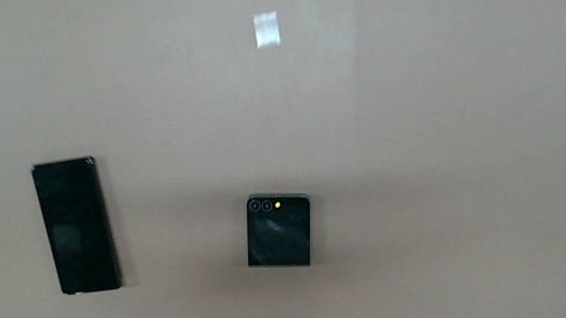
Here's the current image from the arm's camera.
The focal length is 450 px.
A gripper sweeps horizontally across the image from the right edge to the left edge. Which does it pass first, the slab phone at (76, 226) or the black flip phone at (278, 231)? the black flip phone
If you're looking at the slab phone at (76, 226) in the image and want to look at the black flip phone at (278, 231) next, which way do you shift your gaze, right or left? right
